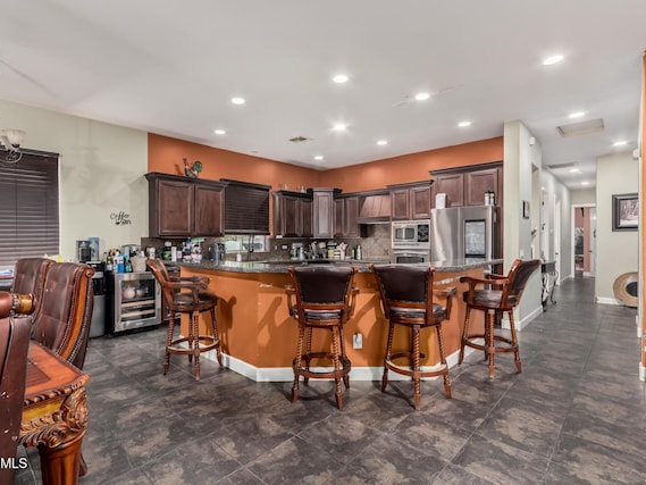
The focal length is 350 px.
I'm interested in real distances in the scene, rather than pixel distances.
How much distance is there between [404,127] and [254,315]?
3.59m

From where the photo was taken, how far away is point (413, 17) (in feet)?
8.56

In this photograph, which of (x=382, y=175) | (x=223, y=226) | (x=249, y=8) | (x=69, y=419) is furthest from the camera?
(x=382, y=175)

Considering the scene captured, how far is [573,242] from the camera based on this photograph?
10.8 m

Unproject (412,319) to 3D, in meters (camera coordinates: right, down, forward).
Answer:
(0.68, 0.59, 2.69)

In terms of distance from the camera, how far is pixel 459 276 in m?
3.56

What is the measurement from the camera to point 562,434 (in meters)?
2.31

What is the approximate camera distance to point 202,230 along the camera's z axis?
18.1ft

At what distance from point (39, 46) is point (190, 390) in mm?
3172

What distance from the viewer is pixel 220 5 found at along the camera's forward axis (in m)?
2.41

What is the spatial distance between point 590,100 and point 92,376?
6113 millimetres

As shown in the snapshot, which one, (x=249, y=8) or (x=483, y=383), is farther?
(x=483, y=383)

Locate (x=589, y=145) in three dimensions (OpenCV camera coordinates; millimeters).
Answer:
(4519, -1638, 6069)

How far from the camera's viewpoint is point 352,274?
262 centimetres

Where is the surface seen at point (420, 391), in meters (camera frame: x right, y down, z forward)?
(0.81, 1.24, 2.92)

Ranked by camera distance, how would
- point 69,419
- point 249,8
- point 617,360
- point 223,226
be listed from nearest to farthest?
point 69,419 < point 249,8 < point 617,360 < point 223,226

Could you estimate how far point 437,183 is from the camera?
584 centimetres

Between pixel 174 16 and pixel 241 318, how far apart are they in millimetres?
2526

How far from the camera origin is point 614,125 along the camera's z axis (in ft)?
16.6

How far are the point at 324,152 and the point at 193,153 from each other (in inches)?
93.0

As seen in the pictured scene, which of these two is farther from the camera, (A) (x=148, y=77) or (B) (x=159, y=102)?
(B) (x=159, y=102)

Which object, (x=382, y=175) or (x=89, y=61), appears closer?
(x=89, y=61)

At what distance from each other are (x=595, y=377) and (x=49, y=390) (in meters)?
4.06
